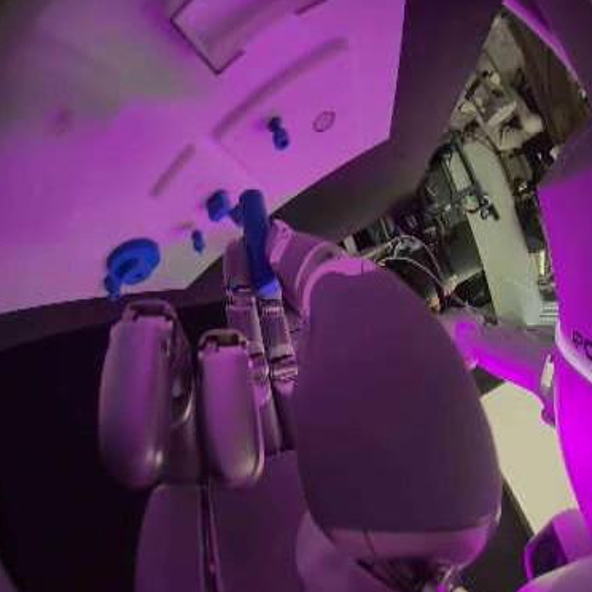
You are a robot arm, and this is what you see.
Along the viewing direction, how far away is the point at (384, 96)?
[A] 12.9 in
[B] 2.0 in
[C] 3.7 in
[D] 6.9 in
D
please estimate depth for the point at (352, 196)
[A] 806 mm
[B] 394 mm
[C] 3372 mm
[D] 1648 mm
B
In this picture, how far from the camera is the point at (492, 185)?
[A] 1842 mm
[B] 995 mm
A
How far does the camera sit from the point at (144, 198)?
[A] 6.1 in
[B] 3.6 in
A
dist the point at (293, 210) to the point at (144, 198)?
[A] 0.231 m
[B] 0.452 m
A
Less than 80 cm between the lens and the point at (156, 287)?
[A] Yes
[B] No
A
